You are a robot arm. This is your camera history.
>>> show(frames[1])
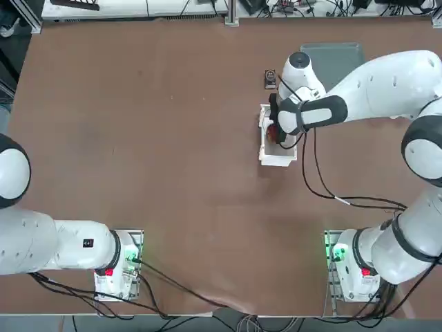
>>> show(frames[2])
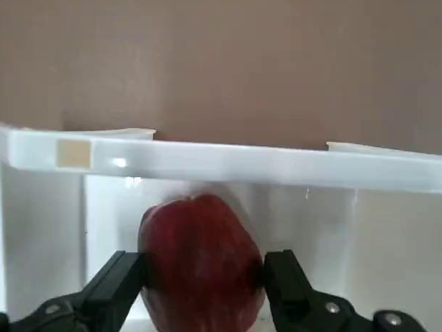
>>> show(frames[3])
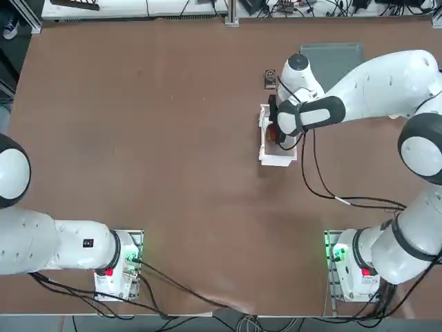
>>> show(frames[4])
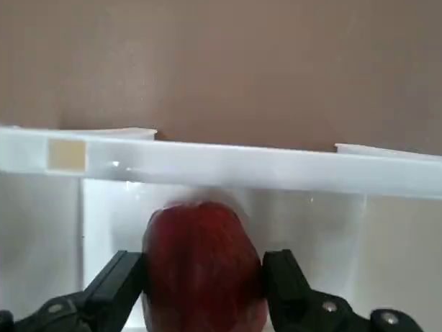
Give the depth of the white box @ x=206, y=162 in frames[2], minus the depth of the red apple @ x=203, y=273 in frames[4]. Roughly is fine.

-28 mm

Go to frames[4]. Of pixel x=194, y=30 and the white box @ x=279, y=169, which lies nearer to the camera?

the white box @ x=279, y=169

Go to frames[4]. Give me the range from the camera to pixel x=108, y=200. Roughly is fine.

around 183 mm

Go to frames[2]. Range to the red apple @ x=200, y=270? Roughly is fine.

around 116 mm

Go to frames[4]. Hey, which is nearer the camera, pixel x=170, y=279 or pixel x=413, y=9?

pixel x=170, y=279

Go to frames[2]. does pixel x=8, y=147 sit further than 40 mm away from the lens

yes

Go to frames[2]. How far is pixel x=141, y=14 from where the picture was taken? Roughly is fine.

around 177 mm

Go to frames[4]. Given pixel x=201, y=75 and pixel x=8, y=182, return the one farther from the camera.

pixel x=201, y=75

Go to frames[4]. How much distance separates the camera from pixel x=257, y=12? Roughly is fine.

around 174 mm

